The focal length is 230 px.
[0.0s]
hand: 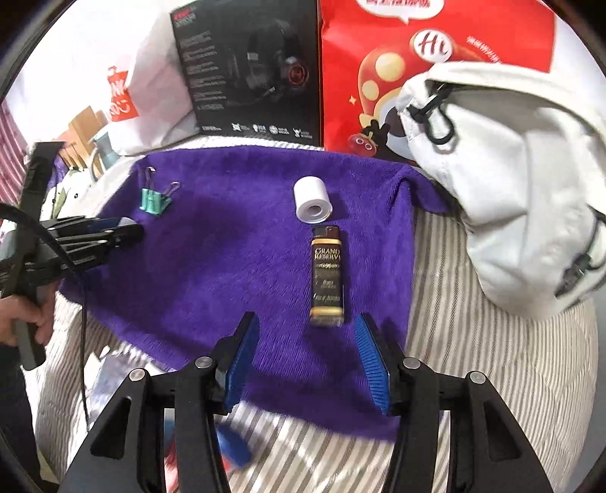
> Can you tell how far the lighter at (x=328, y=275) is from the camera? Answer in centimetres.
16 cm.
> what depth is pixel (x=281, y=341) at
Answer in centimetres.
15 cm.
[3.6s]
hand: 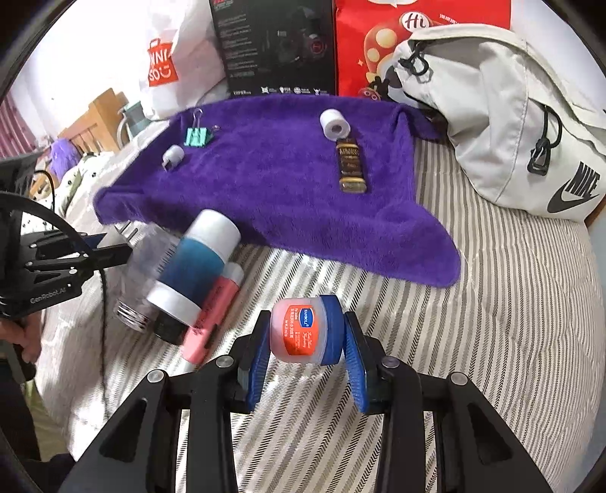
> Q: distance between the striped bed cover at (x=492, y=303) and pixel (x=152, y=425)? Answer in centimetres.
21 cm.
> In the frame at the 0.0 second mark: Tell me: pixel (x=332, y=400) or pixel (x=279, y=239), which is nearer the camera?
Pixel (x=332, y=400).
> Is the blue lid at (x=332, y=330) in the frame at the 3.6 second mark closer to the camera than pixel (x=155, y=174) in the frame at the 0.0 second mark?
Yep.
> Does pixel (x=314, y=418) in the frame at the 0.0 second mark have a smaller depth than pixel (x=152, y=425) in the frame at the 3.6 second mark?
Nope.
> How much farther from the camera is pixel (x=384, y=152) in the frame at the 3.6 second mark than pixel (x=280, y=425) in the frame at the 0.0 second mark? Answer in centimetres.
10 cm.
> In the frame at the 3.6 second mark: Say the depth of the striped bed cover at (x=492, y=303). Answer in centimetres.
14 cm.
